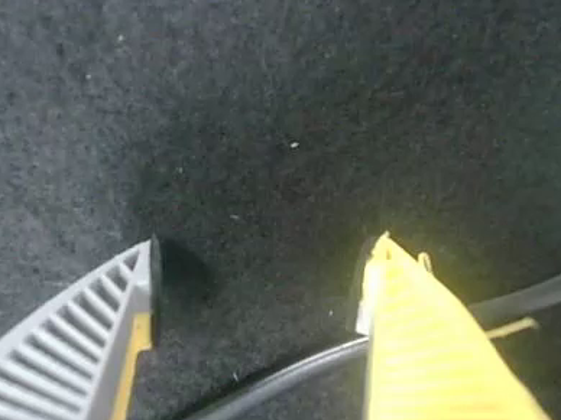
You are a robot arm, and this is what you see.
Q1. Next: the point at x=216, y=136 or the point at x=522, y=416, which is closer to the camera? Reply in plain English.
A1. The point at x=522, y=416.

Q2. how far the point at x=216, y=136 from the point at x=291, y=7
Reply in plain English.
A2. Just about 0.027 m.

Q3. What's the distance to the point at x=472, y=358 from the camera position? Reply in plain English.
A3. 0.093 m or so.

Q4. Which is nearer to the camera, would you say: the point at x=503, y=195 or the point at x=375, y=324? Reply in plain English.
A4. Closer: the point at x=375, y=324

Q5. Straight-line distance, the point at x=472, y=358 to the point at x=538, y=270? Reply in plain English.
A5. Around 0.049 m, point to point.

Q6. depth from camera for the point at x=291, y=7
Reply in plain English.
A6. Close to 0.115 m.

